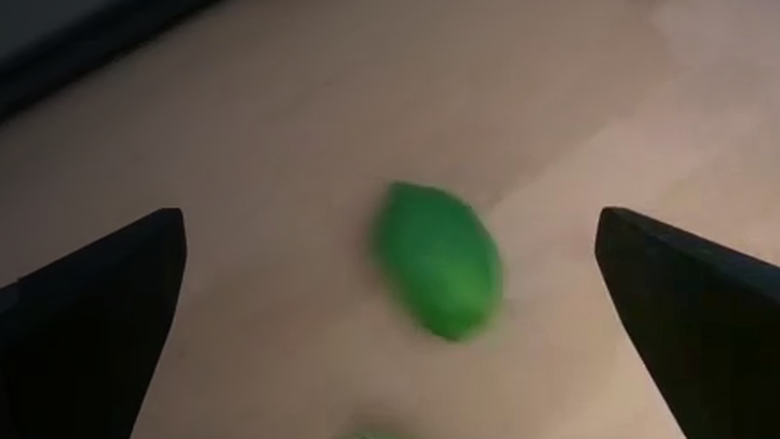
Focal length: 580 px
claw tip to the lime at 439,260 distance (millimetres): 121
